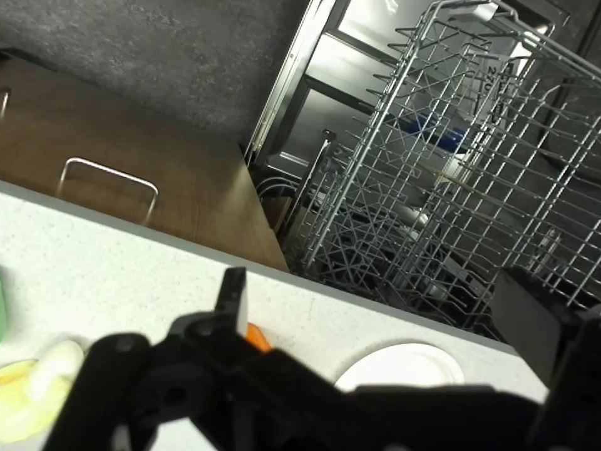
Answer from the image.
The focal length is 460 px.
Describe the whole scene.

A robot's black gripper hangs over a speckled white countertop holding a white plate, something yellow and pale, and bits of orange and green. Beyond the counter's edge are a wooden cabinet front with a metal handle and an open dishwasher with its wire rack pulled out. The floor is dark grey.

how far is the white plate at (x=402, y=365) from the counter at (x=95, y=275) in real life

0.369 metres

Please report the distance between the lens and the counter at (x=95, y=275).

0.444 metres

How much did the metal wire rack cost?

The photo can't show what the rack cost.

Depth to the spot at (x=124, y=23), please.

1.161 metres

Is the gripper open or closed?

The gripper looks open, with its black fingers spread wide apart.

